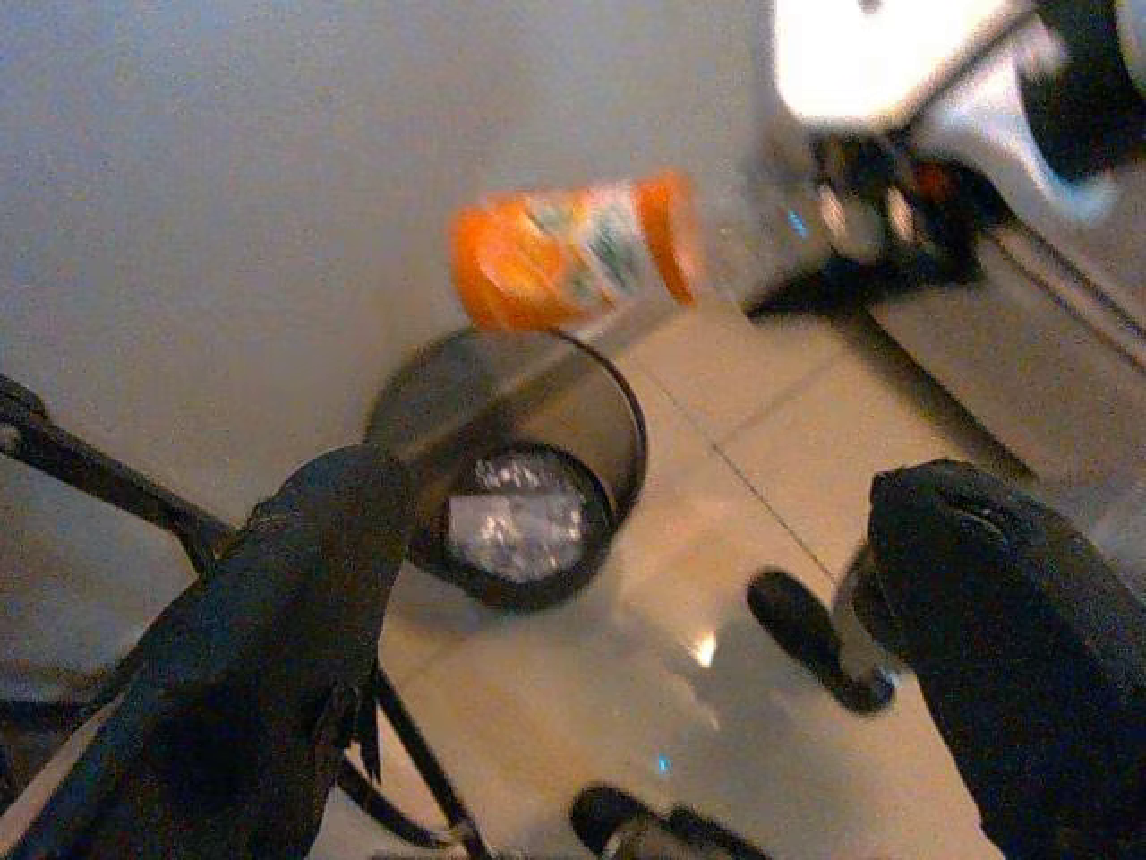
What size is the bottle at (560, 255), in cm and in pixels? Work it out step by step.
Physical span ≈ 9.9 cm
Edge pixels: (453, 272), (699, 235)
Span in the image = √((699 - 453)² + (272 - 235)²) = 249 px
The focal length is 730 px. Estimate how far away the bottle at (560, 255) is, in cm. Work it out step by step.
Distance = focal length · physical span / span in the image = 730 · 9.9 / 249 = 29.0 cm
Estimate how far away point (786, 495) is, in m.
0.91
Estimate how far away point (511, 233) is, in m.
0.28
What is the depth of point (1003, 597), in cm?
7.4
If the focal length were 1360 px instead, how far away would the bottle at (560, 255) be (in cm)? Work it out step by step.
Distance = focal length · physical span / span in the image = 1360 · 9.9 / 249 = 54.1 cm
